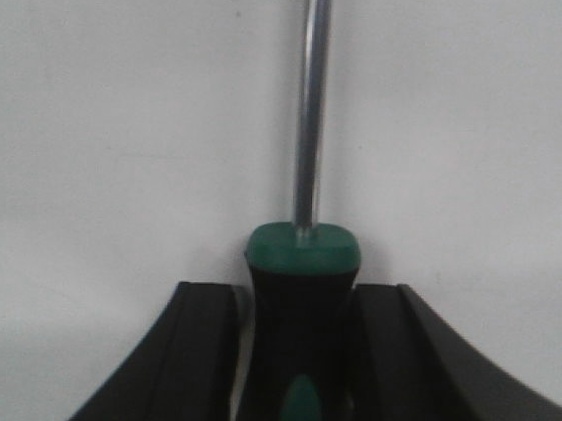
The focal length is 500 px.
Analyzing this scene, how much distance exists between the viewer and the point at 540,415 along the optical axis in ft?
0.231

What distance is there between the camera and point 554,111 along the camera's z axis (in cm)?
11.8

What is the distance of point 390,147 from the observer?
0.119 meters

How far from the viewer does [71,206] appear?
11.9cm

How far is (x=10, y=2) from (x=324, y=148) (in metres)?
0.075

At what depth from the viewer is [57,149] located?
11.5cm

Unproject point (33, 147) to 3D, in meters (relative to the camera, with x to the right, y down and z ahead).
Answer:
(-0.056, -0.014, 0.115)

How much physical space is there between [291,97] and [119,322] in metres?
0.070

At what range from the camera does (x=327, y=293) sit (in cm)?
10.3

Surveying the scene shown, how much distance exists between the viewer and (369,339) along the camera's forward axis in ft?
0.314

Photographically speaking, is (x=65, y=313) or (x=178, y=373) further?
(x=65, y=313)

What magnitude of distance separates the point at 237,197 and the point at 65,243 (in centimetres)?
4.2

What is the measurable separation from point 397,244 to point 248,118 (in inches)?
1.92

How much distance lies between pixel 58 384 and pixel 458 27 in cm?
13.1

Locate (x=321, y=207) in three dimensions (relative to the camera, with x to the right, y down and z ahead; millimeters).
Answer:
(10, -1, 122)

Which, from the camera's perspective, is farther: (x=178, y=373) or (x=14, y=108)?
(x=14, y=108)

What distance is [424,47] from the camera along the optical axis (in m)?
0.113

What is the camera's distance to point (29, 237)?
0.121m

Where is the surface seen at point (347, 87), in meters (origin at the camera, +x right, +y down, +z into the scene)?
(0.016, -0.029, 0.115)

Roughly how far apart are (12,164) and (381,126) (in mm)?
85
